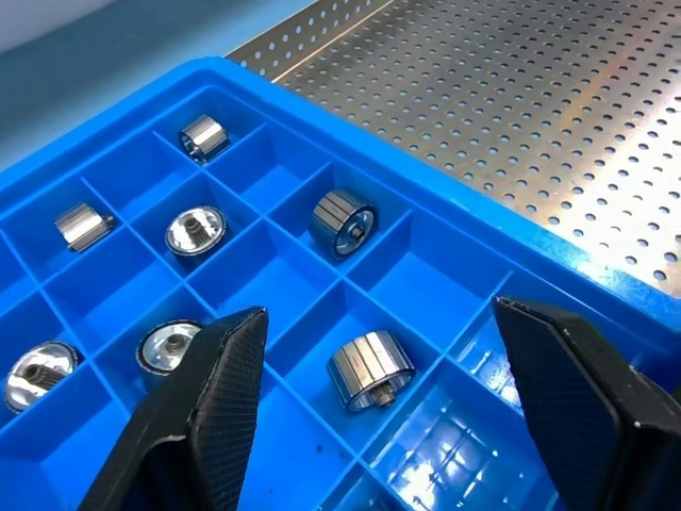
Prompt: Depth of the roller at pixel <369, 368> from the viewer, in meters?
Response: 0.172 m.

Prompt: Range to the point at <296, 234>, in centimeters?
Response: 24.3 cm.

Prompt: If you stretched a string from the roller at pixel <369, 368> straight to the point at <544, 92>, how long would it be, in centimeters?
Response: 27.7 cm.

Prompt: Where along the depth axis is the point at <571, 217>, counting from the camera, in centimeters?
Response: 25.4 cm.

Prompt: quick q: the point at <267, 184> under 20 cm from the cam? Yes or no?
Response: No.

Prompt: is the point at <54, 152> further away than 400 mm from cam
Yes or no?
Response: No.

